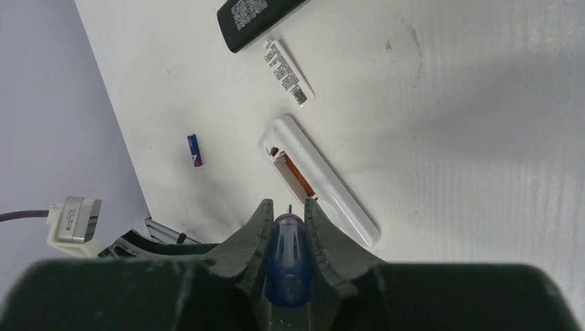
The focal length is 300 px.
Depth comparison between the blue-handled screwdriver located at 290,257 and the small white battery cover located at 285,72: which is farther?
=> The small white battery cover
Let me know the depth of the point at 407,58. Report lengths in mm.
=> 179 mm
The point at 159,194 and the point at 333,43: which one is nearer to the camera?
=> The point at 333,43
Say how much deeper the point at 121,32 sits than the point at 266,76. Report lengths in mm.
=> 186 mm
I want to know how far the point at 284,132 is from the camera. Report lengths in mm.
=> 253 mm
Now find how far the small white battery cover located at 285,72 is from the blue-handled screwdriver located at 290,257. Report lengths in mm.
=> 181 mm
